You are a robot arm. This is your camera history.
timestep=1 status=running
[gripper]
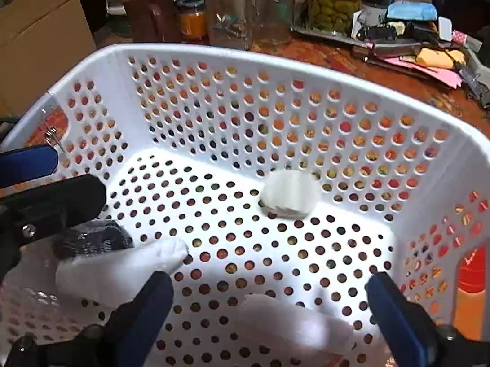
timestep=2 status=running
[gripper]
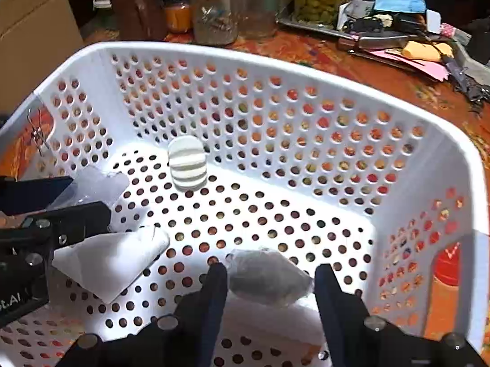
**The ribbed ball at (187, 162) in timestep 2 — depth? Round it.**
It's roughly 21 cm from the lens.

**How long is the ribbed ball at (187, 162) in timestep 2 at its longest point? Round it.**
About 5 cm.

